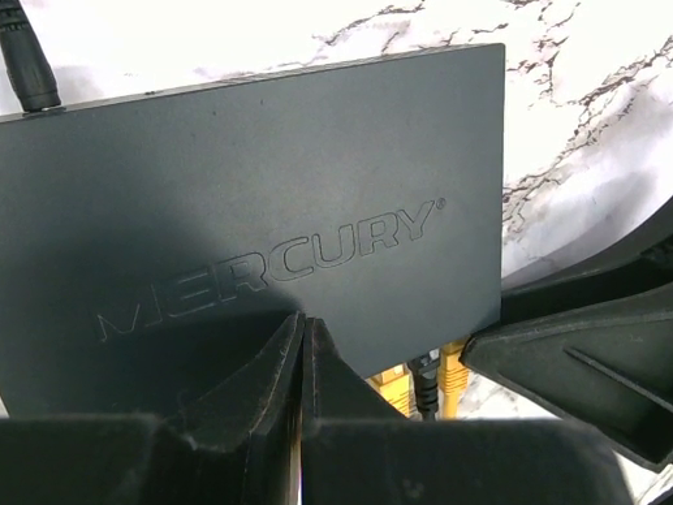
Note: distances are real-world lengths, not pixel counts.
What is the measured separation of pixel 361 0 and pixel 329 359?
114mm

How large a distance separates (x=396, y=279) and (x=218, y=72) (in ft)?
0.268

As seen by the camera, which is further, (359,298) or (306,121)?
(359,298)

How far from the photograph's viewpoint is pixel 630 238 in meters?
0.217

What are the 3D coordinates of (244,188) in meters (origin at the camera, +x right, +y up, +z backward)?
(-0.024, 0.016, -0.131)

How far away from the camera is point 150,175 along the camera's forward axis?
119mm

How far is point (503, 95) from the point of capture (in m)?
0.162

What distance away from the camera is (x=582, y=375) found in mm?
189

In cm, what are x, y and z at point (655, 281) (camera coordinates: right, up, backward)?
(12.9, -1.2, -20.8)

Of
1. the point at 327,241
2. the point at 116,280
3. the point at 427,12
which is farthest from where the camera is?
the point at 427,12

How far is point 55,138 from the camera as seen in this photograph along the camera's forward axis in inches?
4.24

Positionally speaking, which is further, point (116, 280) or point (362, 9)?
point (362, 9)

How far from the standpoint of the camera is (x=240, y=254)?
13.6cm

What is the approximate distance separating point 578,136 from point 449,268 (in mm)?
99

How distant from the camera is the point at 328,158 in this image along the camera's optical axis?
14.0 cm

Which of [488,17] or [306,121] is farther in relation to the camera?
[488,17]

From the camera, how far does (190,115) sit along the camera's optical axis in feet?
0.392

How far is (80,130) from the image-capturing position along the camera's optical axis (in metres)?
0.110

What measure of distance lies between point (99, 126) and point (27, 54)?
2.3cm

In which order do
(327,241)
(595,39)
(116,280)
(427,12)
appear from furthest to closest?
(595,39), (427,12), (327,241), (116,280)

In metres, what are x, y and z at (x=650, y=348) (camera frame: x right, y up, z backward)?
(0.113, -0.035, -0.185)

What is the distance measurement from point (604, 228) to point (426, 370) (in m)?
0.124
